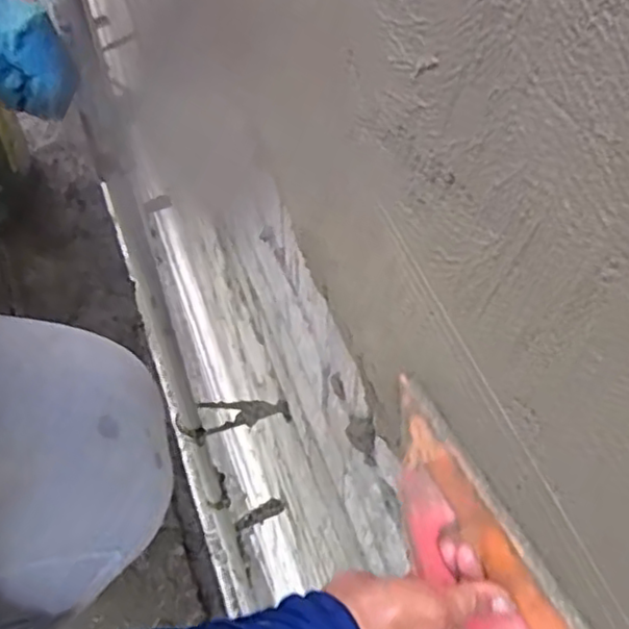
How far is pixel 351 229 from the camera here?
73.5cm

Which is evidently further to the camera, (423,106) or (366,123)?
(366,123)

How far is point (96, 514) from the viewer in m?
0.392

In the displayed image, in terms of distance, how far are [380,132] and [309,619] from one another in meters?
0.362

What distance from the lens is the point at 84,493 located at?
386 mm

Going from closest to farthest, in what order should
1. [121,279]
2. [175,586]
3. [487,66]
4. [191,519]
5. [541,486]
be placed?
[487,66] < [541,486] < [175,586] < [191,519] < [121,279]

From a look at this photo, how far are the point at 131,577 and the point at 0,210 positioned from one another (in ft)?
1.855

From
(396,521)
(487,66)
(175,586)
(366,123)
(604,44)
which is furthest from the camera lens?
(396,521)

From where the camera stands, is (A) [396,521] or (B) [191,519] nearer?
(B) [191,519]

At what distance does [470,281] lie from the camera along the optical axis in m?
0.471

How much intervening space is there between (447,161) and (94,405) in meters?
0.266

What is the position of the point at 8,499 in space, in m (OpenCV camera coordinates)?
(-0.159, 0.096, 0.361)

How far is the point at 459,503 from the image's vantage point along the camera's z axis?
1.918 feet

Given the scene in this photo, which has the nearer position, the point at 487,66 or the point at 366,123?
the point at 487,66

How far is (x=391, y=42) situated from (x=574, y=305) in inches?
9.28

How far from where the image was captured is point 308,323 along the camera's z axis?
134.4 cm

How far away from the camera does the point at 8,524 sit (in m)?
0.360

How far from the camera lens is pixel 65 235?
3.256ft

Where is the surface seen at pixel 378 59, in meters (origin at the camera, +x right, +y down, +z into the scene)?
(0.046, -0.182, 0.523)

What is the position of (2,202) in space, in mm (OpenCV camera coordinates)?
(-427, -152, 977)

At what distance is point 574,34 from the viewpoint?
12.32 inches

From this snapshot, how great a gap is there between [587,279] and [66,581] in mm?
325

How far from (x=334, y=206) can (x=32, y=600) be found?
50.7 cm
